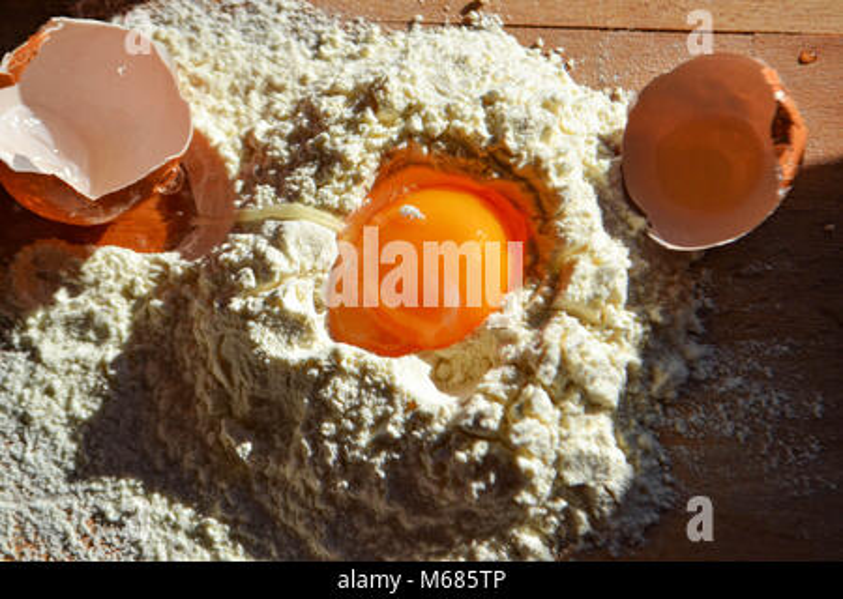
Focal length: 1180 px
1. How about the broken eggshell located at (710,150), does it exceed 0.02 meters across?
yes
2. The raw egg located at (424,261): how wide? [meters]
0.050 meters
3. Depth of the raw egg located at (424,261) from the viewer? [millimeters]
258 millimeters
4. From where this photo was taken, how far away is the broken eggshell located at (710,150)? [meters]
0.271 meters
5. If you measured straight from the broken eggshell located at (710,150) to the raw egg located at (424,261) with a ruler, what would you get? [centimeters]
7.2 centimeters
